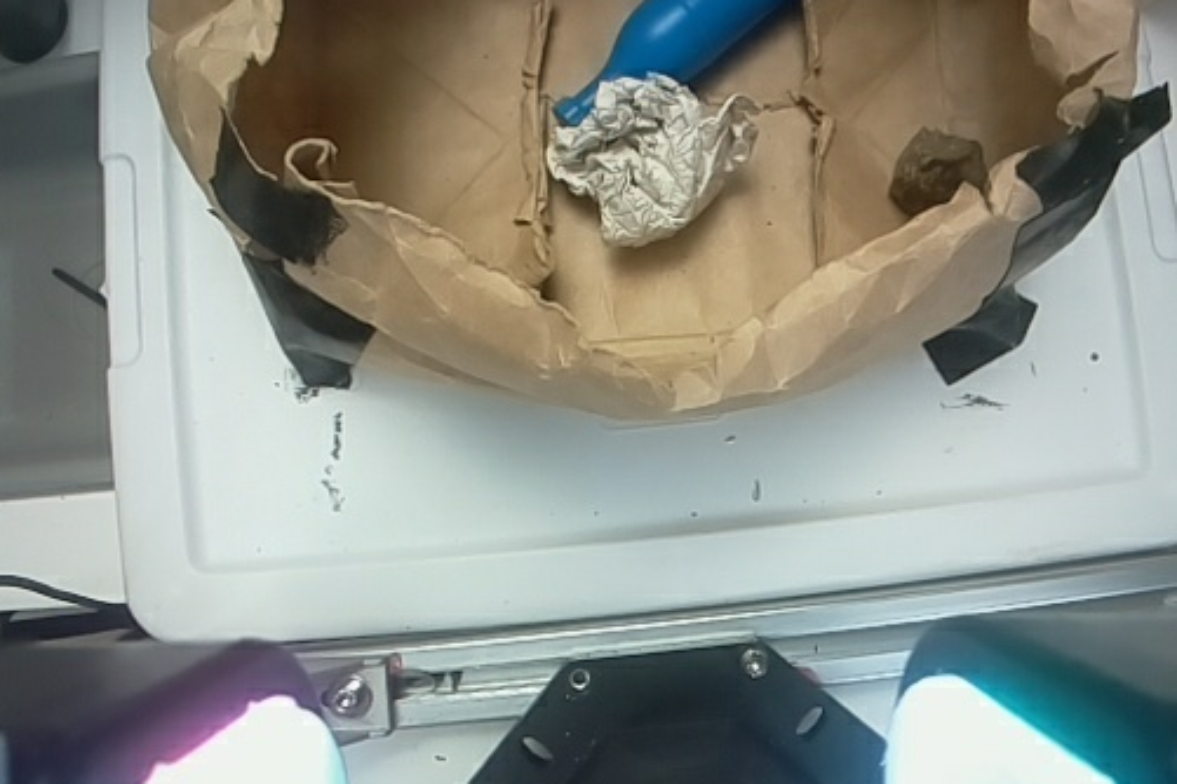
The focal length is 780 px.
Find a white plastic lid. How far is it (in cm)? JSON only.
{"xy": [647, 477], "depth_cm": 28.6}
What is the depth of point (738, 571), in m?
0.28
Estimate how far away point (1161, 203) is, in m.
0.29
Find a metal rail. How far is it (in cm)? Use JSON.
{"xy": [861, 627], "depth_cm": 28.1}
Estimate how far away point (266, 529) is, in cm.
28.9
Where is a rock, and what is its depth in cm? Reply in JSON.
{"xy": [938, 170], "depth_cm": 25.9}
